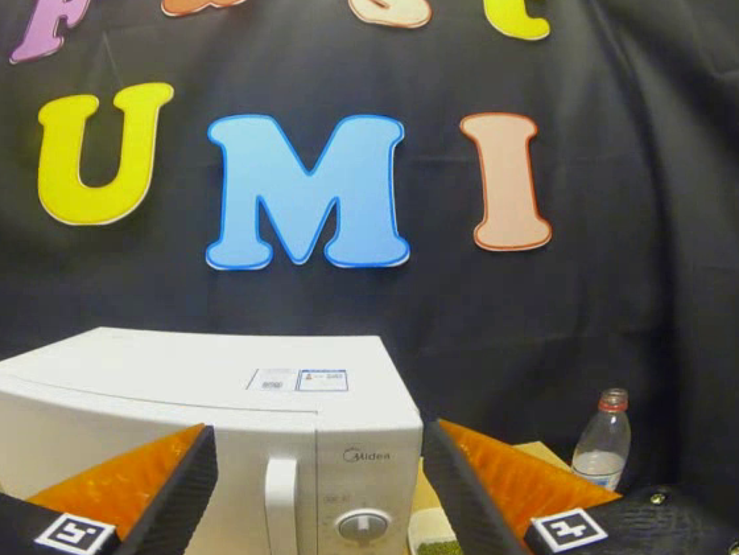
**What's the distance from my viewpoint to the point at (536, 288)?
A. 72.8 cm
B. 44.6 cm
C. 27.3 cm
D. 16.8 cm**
A.

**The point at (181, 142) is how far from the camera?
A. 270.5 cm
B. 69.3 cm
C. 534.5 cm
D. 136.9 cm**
B.

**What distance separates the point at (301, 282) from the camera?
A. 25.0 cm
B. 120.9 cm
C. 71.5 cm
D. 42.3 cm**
C.

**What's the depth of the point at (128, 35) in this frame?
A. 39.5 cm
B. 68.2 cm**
B.

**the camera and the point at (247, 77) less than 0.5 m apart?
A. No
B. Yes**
A.

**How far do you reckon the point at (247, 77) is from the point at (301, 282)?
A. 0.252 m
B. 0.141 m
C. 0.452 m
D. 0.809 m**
C.

